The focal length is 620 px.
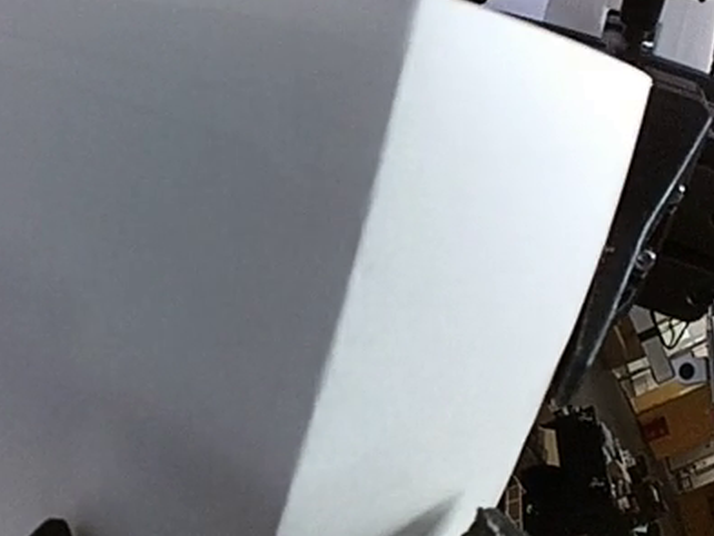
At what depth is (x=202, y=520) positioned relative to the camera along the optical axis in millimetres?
71

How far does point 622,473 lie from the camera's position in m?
3.52

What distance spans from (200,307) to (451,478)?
2.04 inches

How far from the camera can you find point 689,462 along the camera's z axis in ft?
15.93

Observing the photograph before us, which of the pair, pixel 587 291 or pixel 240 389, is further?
pixel 587 291

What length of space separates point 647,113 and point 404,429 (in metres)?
0.10

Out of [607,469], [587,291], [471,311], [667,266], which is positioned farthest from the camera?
[607,469]

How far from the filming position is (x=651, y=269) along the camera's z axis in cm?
17.1

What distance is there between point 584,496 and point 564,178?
3.62 metres

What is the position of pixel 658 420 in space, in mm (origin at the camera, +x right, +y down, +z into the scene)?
(2791, 1411, 5204)

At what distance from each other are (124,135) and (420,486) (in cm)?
6.2

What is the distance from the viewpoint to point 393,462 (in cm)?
7.8

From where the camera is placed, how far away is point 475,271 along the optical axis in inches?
2.88

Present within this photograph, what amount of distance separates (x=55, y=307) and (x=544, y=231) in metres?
0.07

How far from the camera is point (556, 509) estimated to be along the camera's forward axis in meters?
3.30

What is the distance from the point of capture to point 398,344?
0.07 m

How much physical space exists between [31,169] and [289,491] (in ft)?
0.18

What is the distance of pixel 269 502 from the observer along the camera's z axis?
0.215 feet

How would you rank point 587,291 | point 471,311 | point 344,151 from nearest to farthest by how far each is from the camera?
point 344,151 → point 471,311 → point 587,291

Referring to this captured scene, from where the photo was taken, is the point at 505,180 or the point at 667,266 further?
the point at 667,266

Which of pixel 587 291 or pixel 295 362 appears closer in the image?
pixel 295 362

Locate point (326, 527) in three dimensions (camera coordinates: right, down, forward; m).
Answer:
(-0.003, 0.032, 0.072)

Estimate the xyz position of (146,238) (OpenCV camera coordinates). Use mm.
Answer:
(-24, -3, 67)
